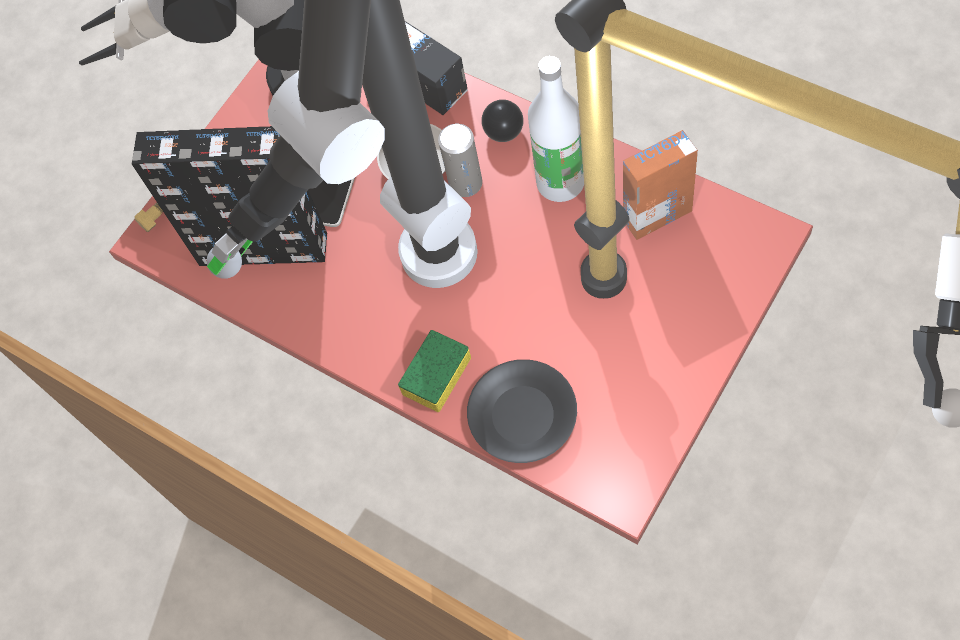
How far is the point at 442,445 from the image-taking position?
2.718m

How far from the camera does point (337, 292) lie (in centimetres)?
193.2

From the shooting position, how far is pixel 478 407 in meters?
1.811

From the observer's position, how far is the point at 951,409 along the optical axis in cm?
135.6

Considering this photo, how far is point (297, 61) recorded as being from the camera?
1.965m

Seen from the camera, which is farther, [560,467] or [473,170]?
[473,170]

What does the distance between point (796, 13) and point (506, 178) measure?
1434 mm

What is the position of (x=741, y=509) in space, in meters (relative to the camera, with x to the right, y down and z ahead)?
(0.537, 0.389, 2.590)

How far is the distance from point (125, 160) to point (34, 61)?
0.430 meters

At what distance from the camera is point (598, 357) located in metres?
1.840

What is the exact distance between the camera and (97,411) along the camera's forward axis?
1.863m

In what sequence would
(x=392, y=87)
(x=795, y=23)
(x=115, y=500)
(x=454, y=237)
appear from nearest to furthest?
1. (x=392, y=87)
2. (x=454, y=237)
3. (x=115, y=500)
4. (x=795, y=23)

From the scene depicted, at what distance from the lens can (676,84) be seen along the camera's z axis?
3.046 m

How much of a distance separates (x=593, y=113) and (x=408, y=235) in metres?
0.525

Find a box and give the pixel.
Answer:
(659, 184)

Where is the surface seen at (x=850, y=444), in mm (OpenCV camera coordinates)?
(771, 259, 2623)

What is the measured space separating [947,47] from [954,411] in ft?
6.275
